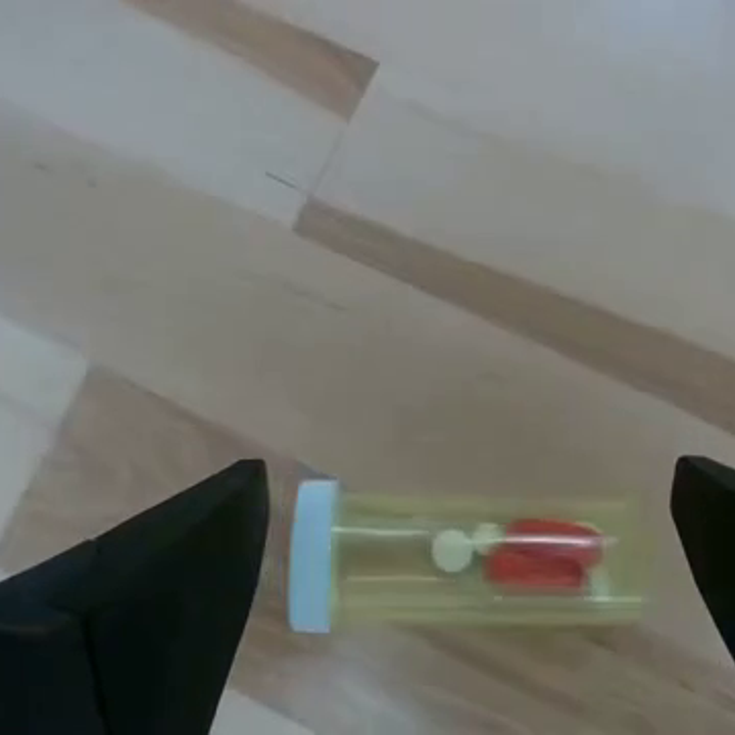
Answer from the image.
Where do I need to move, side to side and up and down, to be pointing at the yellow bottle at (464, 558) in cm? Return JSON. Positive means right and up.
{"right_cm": -0.1, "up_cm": -2.5}

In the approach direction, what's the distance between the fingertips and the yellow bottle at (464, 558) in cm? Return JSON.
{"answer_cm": 1.6}

